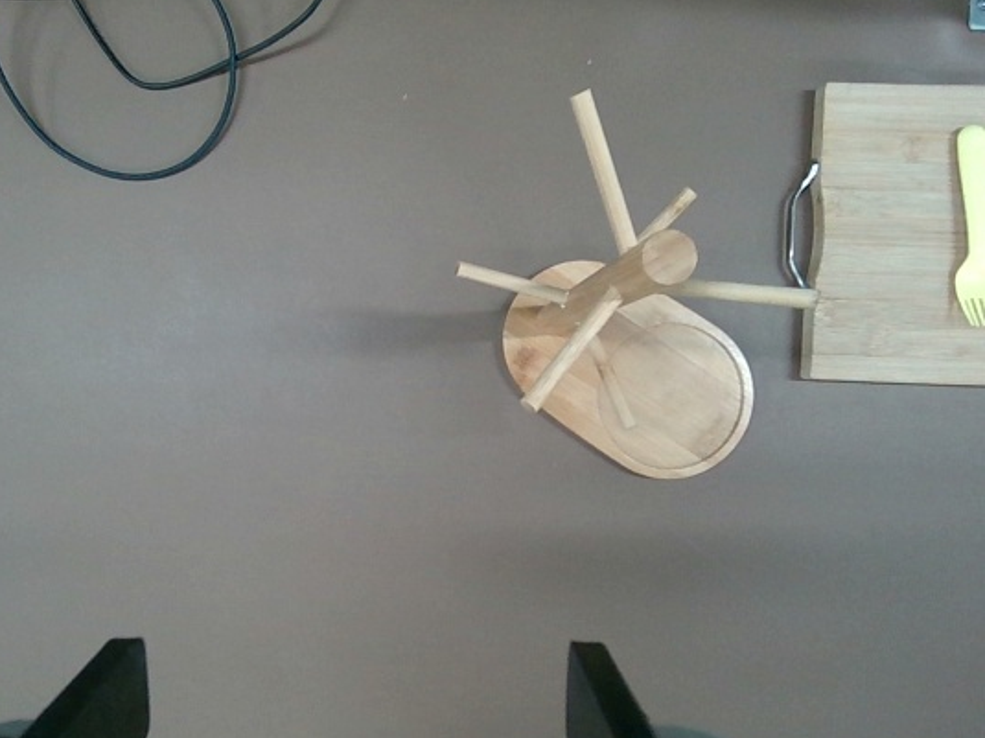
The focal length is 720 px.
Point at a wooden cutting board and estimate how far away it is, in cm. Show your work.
Position in the image: (888, 322)
Edge pixels: (892, 381), (900, 85)
Apparent span = √((900 - 892)² + (381 - 85)²) = 296 px
Real span ≈ 23.8 cm
Depth = focal length · real span / apparent span = 720 · 23.8 / 296 = 57.9 cm
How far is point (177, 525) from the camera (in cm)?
61.3
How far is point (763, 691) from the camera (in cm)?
60.4
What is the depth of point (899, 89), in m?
0.570
